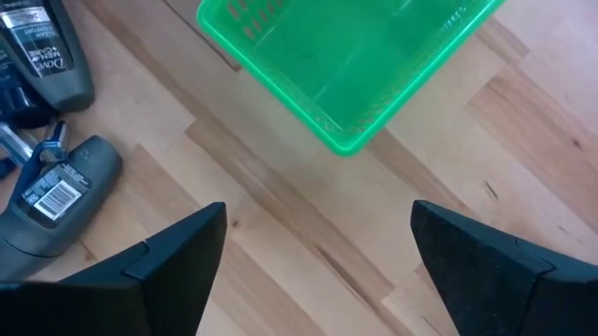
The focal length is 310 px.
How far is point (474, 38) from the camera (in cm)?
19.9
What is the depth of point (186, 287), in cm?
7.6
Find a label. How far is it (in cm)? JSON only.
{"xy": [63, 186], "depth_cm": 19.9}
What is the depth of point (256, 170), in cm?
21.6
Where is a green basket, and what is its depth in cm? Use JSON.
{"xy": [343, 55], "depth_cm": 20.5}
